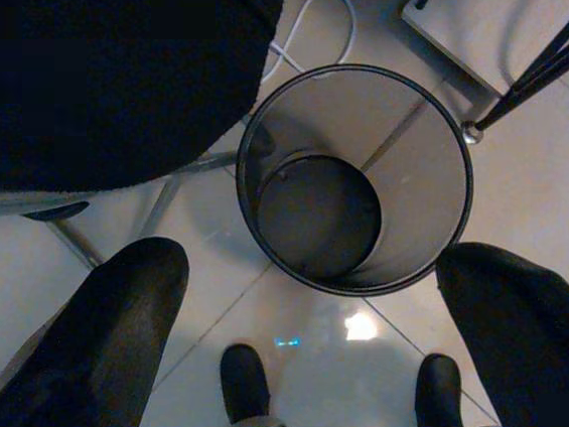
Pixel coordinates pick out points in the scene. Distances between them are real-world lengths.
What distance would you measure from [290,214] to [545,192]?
0.470 meters

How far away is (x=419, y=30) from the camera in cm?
71.1

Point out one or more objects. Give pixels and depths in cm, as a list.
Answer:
- bin (416, 171): 55.0 cm

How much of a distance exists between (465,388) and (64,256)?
2.229 feet

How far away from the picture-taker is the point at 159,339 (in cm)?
8.3

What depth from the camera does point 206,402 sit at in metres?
0.634

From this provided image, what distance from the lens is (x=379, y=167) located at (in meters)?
0.642

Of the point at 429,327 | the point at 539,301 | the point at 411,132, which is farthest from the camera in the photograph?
the point at 429,327

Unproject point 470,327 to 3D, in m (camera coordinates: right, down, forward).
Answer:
(0.041, 0.025, 0.089)

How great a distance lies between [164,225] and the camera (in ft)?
2.213

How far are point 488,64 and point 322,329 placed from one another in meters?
0.532

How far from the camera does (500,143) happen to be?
744 millimetres

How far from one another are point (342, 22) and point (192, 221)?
468mm

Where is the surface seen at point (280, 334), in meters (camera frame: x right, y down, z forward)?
(-0.007, 0.199, 0.661)

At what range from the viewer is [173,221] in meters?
0.677

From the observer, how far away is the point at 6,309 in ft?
2.058

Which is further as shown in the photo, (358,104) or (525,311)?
(358,104)

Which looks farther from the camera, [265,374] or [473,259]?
[265,374]
